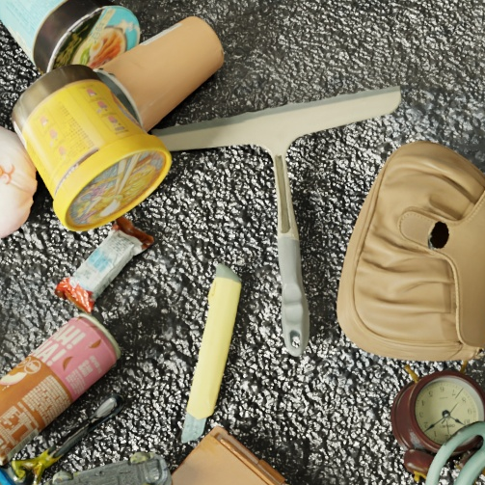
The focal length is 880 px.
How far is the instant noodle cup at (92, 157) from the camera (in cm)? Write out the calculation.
Edge pixels: (41, 75), (131, 210)
True size across the view ≈ 15.0 cm
Size in the image = √((131 - 41)² + (210 - 75)²) = 162 px
Depth = focal length × true size / size in the image = 880 × 15.0 / 162 = 81.5 cm
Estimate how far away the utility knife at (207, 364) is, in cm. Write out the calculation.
Edge pixels: (230, 268), (196, 441)
True size across the view ≈ 16.5 cm
Size in the image = √((230 - 196)² + (441 - 268)²) = 176 px
Depth = focal length × true size / size in the image = 880 × 16.5 / 176 = 82.5 cm
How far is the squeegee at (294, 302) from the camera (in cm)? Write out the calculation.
Edge pixels: (296, 103), (296, 357)
True size across the view ≈ 24.6 cm
Size in the image = 357 - 103 = 254 px
Depth = focal length × true size / size in the image = 880 × 24.6 / 254 = 85.2 cm
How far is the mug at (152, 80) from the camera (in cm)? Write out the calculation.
Edge pixels: (121, 102), (211, 26)
True size across the view ≈ 11.6 cm
Size in the image = √((211 - 121)² + (102 - 26)²) = 118 px
Depth = focal length × true size / size in the image = 880 × 11.6 / 118 = 86.5 cm
